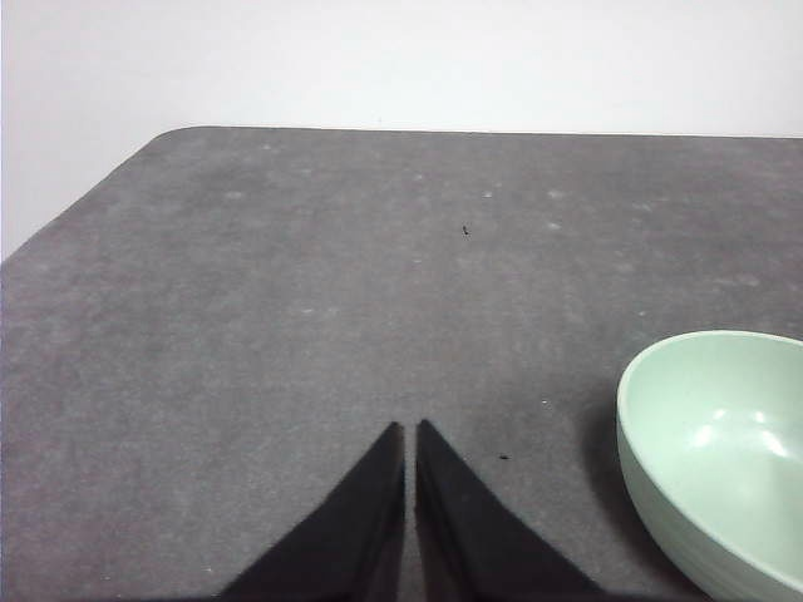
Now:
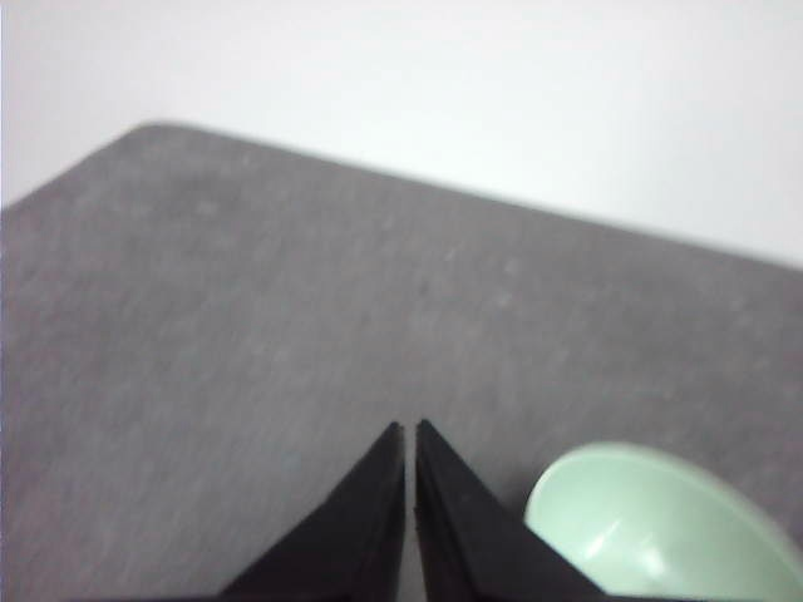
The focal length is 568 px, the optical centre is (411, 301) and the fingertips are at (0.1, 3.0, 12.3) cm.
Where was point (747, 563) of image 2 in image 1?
out of view
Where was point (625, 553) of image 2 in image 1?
[739, 436]
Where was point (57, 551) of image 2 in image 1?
[135, 522]
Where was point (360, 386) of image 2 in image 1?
[416, 329]
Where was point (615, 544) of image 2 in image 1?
[725, 429]
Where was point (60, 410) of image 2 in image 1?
[120, 395]
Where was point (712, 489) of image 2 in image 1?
out of view
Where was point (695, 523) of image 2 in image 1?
out of view
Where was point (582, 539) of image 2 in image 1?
[687, 429]
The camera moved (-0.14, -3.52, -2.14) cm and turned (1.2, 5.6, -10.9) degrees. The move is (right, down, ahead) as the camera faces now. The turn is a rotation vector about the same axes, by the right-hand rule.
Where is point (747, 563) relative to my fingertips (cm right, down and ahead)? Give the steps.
Match in image 1: out of view, so can't triangulate
Estimated depth ~ 27.9 cm
Right of the camera = (x - centre x) * depth / focal length = (747 - 411) * 27.9 / 568 = 16.5 cm
Down from the camera = (y - centre y) * depth / focal length = (563 - 301) * 27.9 / 568 = 12.9 cm
Offset = (right, down, depth) - fingertips = (16.5, 12.9, 27.9) - (0.1, 3.0, 12.3) = (16.4, 9.9, 15.6) cm
Between the fingers? no
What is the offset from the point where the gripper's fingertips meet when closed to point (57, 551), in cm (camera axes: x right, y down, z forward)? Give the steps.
Match in image 1: (135, 522)
Lens distortion: small
With the camera's turn undone = (135, 522) rotated by (-1.2, -5.6, 10.9) degrees = (19, 484)
Disparity in y = 484 - 551 = -67 px
Pixels from centre = 484 - 301 = 183 px
Depth = (focal length * move down - pixels from centre * move ahead) / disparity = (568 * (-3.52) - 183 * (-2.14)) / (-67) = (-1999.36 - (-391.62)) / (-67) = -1607.74 / (-67) = 24.0 cm
Right of the camera = (x - centre x) * depth / focal length = (57 - 411) * 24.0 / 568 = -15.0 cm
Down from the camera = (y - centre y) * depth / focal length = (551 - 301) * 24.0 / 568 = 10.6 cm
Offset = (right, down, depth) - fingertips = (-15.0, 10.6, 24.0) - (0.1, 3.0, 12.3) = (-15.1, 7.6, 11.7) cm
Between the fingers? no
